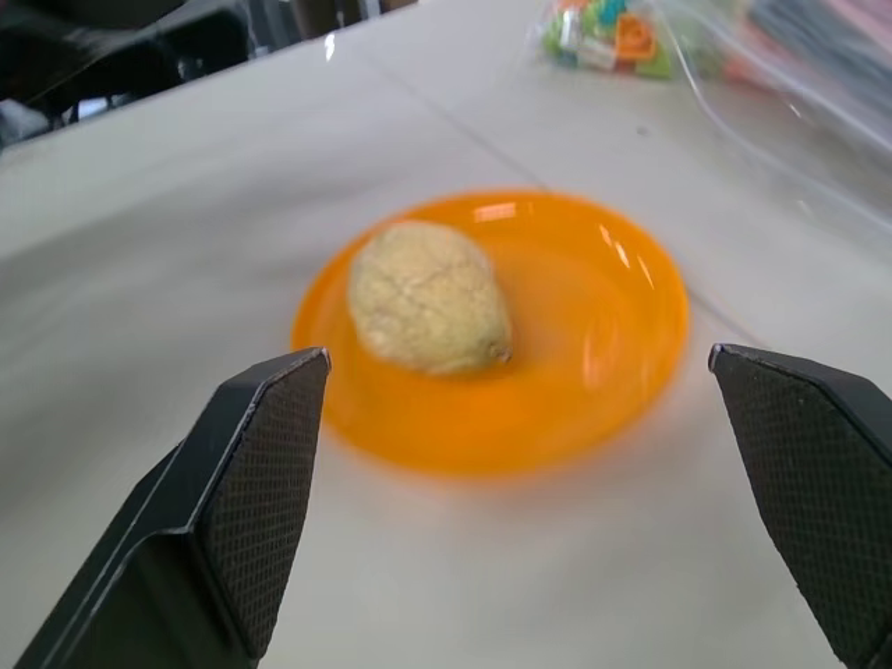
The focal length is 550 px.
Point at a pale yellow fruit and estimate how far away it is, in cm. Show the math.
Pixel: (425, 303)
Endpoints: (349, 297), (502, 297)
Apparent span = 502 - 349 = 153 px
Real span ~ 7.5 cm
Depth = focal length * real span / apparent span = 550 * 7.5 / 153 = 27.0 cm
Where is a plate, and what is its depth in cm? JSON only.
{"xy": [593, 289], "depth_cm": 29.7}
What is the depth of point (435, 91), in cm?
52.7
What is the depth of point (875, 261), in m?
0.284
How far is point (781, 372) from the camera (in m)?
0.082
